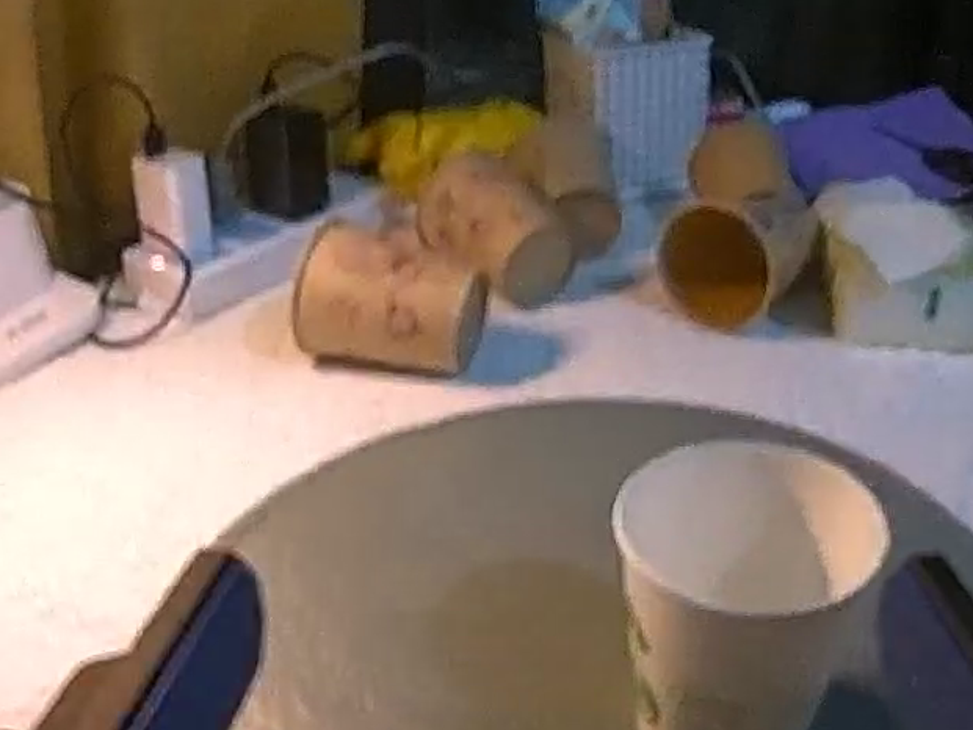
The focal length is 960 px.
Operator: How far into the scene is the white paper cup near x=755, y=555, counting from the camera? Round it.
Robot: about 11 inches
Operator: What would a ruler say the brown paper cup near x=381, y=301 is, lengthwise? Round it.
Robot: about 4 inches
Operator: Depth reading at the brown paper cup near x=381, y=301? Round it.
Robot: about 18 inches
